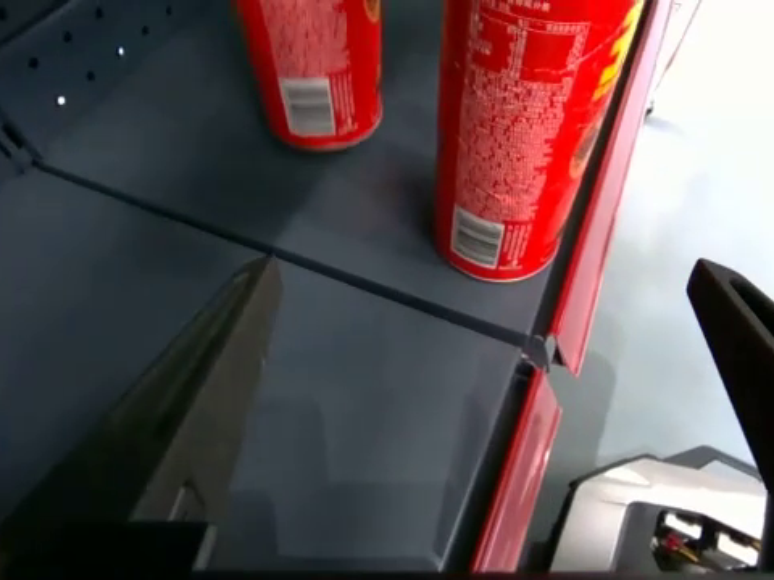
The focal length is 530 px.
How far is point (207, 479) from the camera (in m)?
0.09
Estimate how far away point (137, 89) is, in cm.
33.1
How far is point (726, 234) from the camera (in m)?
1.45
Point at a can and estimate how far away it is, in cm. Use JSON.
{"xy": [312, 37], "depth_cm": 23.2}
